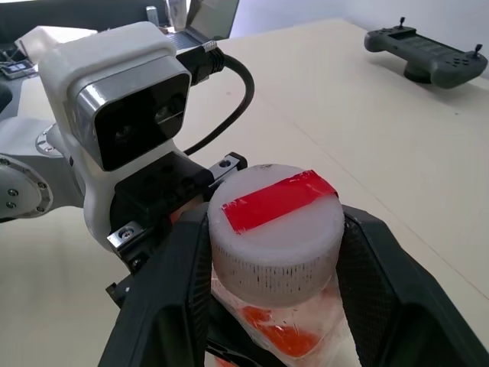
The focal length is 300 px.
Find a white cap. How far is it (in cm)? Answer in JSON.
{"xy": [277, 264], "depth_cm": 7.4}
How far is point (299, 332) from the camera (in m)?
0.112
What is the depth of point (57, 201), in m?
0.208
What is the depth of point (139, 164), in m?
0.149
